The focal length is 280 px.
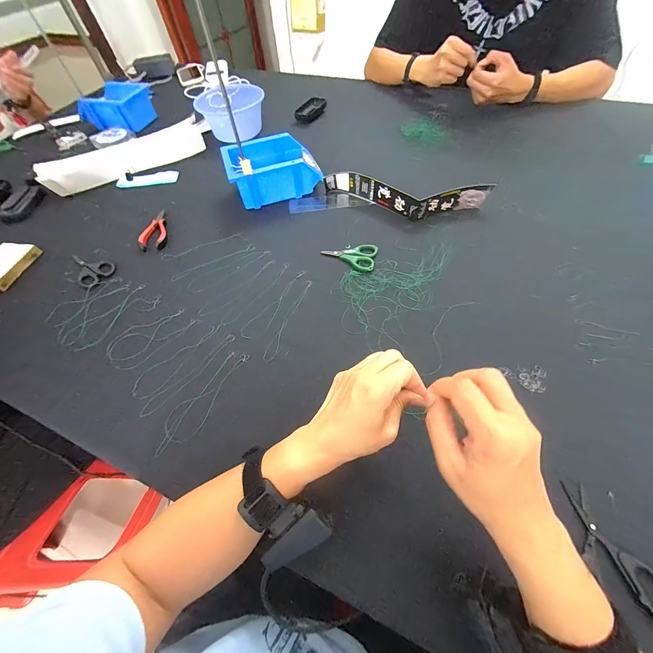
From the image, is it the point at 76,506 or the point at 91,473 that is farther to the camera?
the point at 76,506

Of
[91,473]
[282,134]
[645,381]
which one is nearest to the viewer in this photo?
[645,381]

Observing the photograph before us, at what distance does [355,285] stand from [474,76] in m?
0.650

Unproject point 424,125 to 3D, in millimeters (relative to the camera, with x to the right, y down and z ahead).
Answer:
(251, -518, 730)

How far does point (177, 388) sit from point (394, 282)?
0.363 m

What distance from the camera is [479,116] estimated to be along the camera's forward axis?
28.15 inches

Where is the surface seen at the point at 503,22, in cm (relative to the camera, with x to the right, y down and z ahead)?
(47.6, -81.9, 76.4)

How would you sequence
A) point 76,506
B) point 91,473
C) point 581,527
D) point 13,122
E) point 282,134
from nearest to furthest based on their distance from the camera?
point 581,527, point 282,134, point 91,473, point 13,122, point 76,506

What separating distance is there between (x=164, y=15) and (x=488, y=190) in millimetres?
2406

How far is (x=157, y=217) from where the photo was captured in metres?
0.576

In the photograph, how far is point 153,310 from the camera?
46.7cm

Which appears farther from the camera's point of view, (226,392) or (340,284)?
(340,284)

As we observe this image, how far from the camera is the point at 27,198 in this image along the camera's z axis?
0.629 m

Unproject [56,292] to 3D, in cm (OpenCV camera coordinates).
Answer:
(-45.5, -5.8, 48.0)

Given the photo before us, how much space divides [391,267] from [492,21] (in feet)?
2.787

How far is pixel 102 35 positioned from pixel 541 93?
8.255 ft

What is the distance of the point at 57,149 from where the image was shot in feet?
2.528

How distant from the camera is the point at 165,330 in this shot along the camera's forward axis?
1.462ft

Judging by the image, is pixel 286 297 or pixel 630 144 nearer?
pixel 286 297

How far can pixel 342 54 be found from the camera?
156.0cm

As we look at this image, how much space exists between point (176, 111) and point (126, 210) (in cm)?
77.5

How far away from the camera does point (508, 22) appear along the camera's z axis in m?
0.762

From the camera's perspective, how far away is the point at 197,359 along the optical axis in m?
0.416
